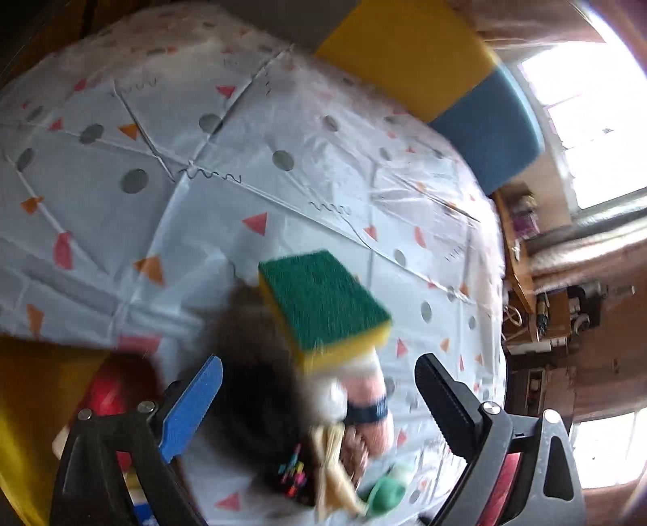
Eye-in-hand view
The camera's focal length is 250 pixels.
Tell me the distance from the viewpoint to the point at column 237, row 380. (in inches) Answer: 7.3 in
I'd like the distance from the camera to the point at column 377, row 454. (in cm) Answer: 22.0 cm
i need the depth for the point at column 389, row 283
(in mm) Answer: 322 mm
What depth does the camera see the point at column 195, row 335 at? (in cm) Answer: 18.2 cm
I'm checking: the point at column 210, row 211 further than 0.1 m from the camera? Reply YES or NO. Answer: YES
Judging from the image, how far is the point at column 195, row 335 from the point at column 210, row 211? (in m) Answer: 0.111 m
